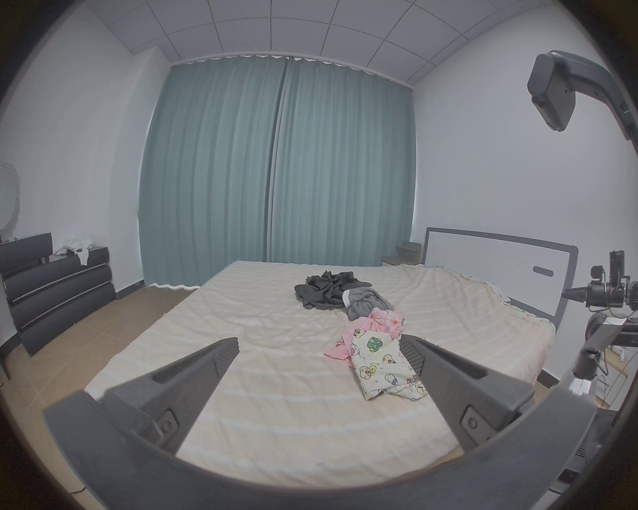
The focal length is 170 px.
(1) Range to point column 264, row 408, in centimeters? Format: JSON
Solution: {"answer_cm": 27.5}
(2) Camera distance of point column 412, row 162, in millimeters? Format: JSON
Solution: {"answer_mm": 1858}
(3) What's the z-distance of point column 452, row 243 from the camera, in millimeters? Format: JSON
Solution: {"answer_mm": 1371}
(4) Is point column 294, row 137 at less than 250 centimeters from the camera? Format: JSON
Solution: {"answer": true}
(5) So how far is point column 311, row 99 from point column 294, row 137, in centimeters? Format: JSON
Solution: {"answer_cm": 53.9}
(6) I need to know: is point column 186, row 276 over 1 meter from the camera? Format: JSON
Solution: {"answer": true}
